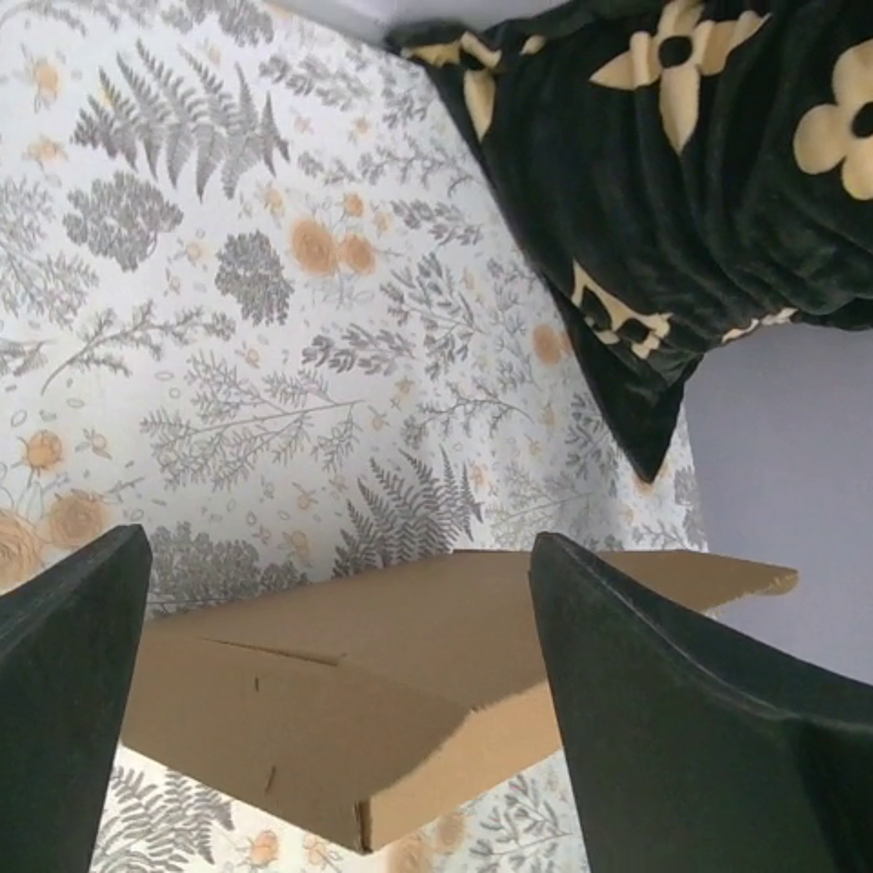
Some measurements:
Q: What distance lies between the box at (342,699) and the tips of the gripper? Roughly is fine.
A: Approximately 0.13 m.
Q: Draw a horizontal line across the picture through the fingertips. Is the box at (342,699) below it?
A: Yes.
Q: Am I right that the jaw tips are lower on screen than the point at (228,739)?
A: No.
